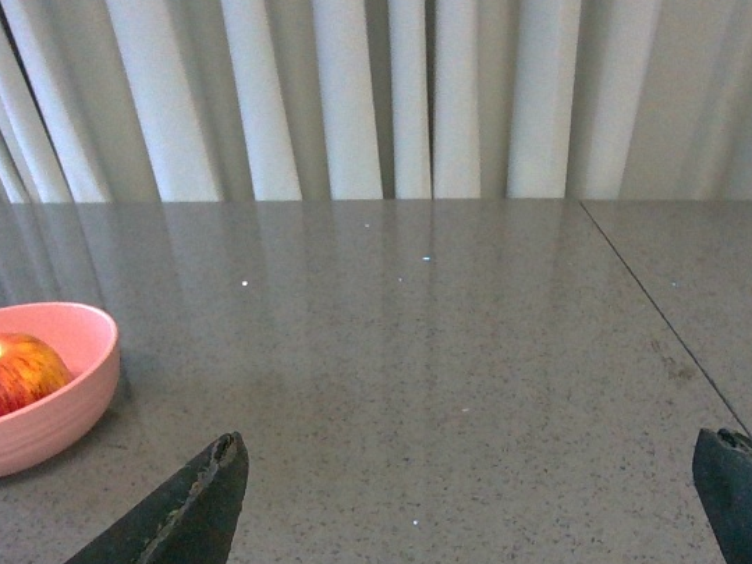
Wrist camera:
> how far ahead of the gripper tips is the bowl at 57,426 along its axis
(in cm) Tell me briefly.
Estimated 14.5 cm.
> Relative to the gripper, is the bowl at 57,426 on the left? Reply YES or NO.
YES.
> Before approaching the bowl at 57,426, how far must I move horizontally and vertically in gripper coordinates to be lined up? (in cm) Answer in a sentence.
You'd move 19.2 cm left and 12.3 cm down.
